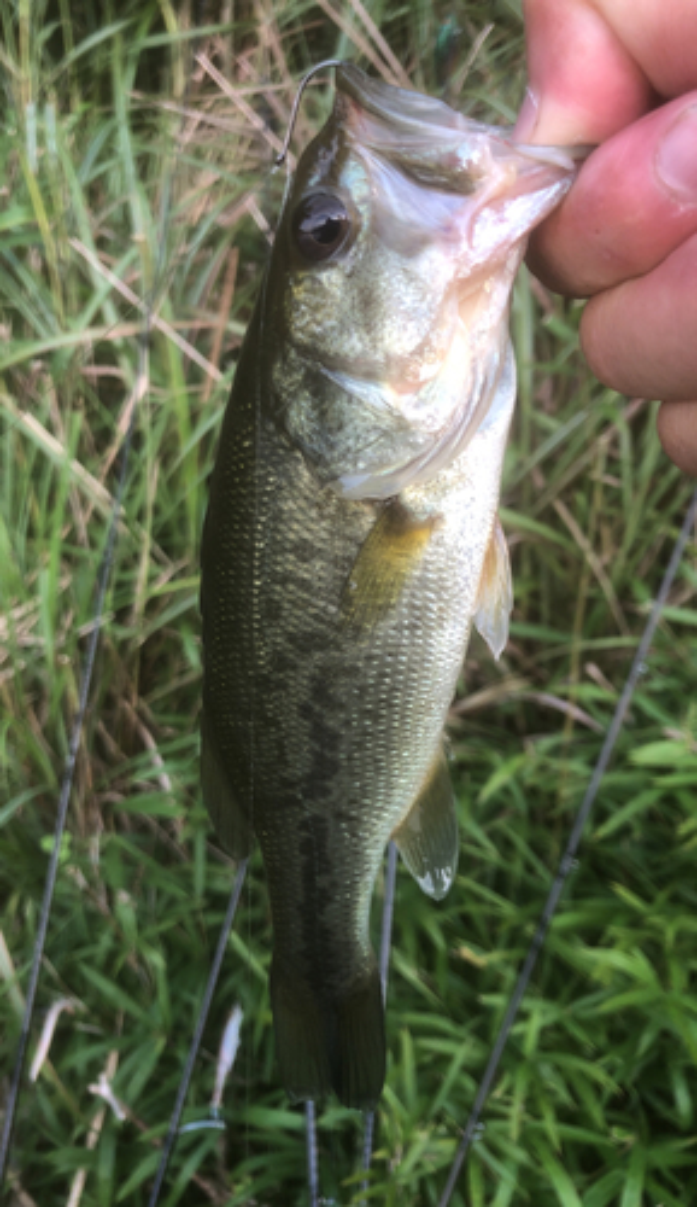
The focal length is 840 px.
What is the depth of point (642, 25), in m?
0.15
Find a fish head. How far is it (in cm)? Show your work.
Pixel: (399, 283)
Opposite edges: (350, 496), (437, 105)
Size in pixels = sqrt((437 - 350)^2 + (496 - 105)^2) = 401 px
Real size: about 8.4 cm
Depth = focal length * real size / size in pixels = 840 * 8.4 / 401 = 17.6 cm
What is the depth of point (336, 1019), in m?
0.22
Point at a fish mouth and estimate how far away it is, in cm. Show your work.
Pixel: (440, 136)
Opposite edges: (341, 102), (567, 172)
Size in pixels = sqrt((567 - 341)^2 + (172 - 102)^2) = 237 px
Real size: about 4.7 cm
Depth = focal length * real size / size in pixels = 840 * 4.7 / 237 = 16.7 cm
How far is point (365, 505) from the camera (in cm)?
18.4
